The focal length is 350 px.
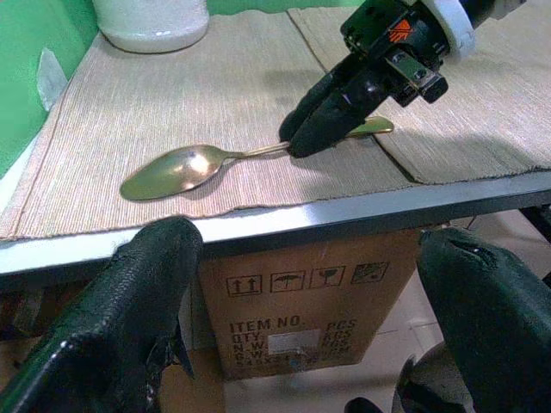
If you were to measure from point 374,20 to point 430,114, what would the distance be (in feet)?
0.387

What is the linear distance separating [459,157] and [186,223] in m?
0.220

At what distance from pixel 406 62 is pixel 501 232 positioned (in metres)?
1.046

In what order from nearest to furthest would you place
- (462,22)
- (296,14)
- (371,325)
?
(462,22) → (296,14) → (371,325)

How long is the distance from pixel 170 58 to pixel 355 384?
2.451 feet

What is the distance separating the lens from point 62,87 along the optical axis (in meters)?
0.280

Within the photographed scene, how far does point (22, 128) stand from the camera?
23.1cm

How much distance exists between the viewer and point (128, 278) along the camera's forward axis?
0.067m

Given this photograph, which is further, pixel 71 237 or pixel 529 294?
pixel 71 237

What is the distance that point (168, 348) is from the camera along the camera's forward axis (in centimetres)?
7.8

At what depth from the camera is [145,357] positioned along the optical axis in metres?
0.068

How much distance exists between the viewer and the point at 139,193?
210mm

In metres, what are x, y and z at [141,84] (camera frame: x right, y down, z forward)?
(-0.118, -0.106, 0.304)

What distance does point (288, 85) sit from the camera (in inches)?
12.16

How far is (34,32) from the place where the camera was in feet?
0.812

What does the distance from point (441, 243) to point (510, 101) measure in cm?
28.9

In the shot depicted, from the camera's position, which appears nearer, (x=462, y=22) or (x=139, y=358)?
(x=139, y=358)

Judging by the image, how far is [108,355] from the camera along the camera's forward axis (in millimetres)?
58

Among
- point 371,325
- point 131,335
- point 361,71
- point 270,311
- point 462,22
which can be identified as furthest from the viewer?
point 371,325

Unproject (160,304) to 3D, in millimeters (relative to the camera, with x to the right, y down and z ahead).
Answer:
(-25, 21, 74)

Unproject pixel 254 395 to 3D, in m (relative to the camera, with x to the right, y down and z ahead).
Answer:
(-0.051, 0.416, 0.770)

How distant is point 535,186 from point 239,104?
22.0cm

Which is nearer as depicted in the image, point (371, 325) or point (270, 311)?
point (270, 311)
